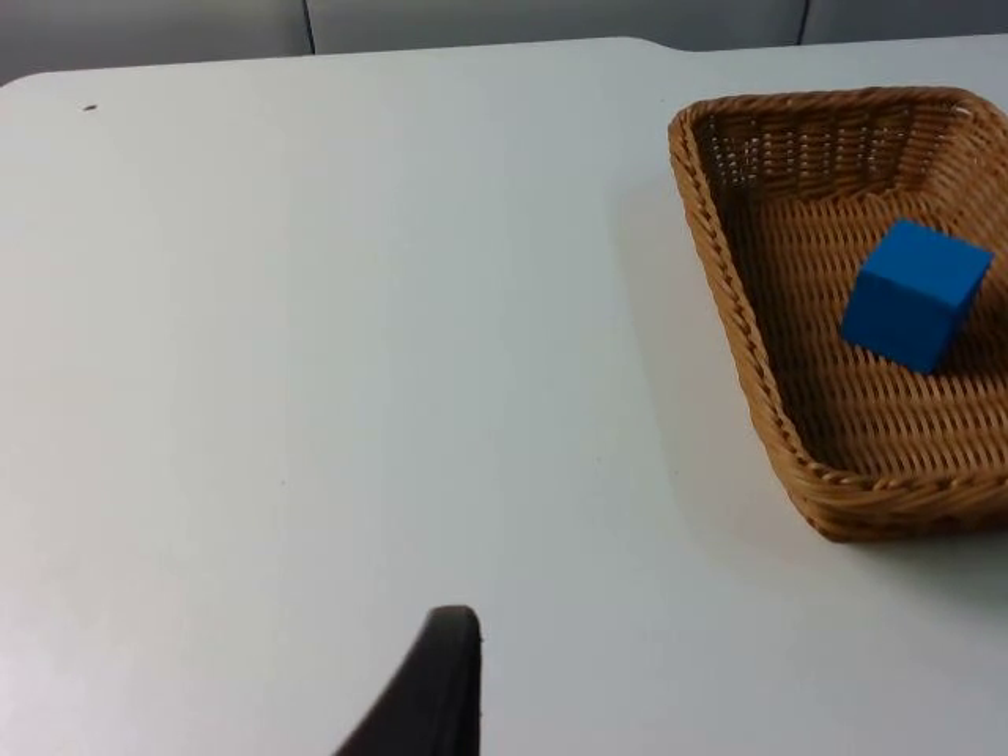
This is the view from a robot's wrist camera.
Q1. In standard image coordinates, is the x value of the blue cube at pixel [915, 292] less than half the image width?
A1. no

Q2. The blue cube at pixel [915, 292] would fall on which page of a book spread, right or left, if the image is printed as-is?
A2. right

